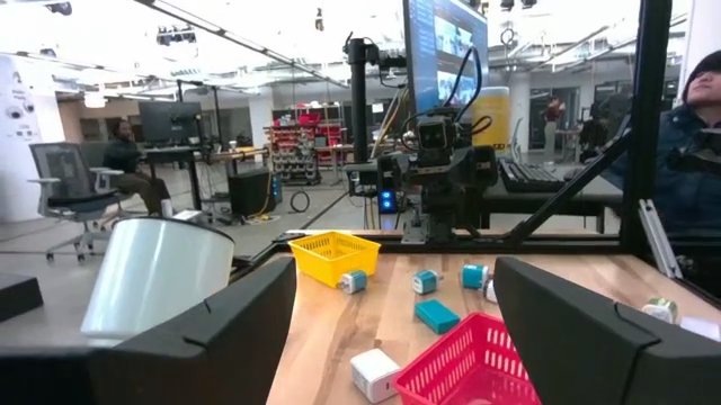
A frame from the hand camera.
For pointing at the white charger block at column 374, row 369, the required shift in the wrist image is down.
The distance from the camera to the white charger block at column 374, row 369 is 364 millimetres.
